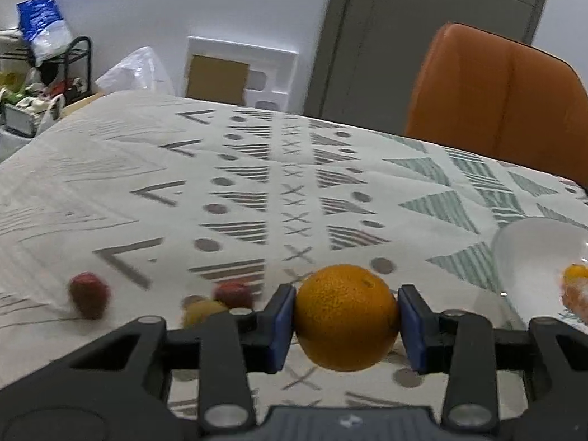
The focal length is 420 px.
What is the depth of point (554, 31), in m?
1.48
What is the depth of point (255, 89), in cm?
165.8
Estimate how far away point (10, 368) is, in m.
0.15
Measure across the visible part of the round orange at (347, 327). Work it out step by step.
Real span ≈ 3.6 cm
Edges: (340, 264), (352, 372)
Span in the image = √((352 − 340)² + (372 − 264)²) = 109 px
